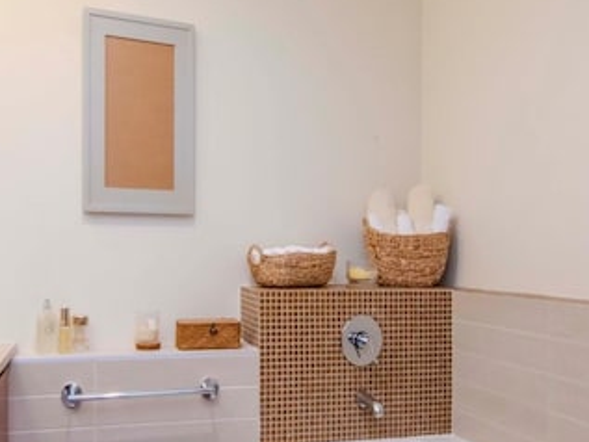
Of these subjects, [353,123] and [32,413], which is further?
[353,123]

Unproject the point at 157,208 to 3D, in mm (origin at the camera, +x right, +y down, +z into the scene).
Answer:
(-505, -39, 1877)

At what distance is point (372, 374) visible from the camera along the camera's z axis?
6.40 feet

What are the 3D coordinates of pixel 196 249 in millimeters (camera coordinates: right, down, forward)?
(-377, 112, 1944)

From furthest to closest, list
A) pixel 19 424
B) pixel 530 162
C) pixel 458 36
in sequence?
pixel 458 36, pixel 530 162, pixel 19 424

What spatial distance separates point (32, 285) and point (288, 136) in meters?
1.10

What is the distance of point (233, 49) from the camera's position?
6.72ft

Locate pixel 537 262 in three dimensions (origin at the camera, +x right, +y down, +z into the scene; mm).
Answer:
(757, 140, 1767)

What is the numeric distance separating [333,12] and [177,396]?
1.61 m

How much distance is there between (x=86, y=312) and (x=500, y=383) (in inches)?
56.6

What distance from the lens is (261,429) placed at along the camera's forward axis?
1.81 metres

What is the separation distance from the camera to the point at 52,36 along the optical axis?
1789 mm

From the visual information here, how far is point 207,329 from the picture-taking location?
1.79m

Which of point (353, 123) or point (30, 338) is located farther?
point (353, 123)

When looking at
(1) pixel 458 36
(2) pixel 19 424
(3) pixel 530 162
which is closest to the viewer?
(2) pixel 19 424

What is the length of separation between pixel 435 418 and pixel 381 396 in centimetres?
25

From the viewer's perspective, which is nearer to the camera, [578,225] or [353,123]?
[578,225]

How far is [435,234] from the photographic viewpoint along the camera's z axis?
6.73ft

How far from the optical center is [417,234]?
80.8 inches

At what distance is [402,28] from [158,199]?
4.17 ft

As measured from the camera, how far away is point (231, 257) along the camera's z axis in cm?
199

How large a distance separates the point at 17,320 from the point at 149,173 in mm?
681

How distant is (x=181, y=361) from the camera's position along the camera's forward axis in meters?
1.73
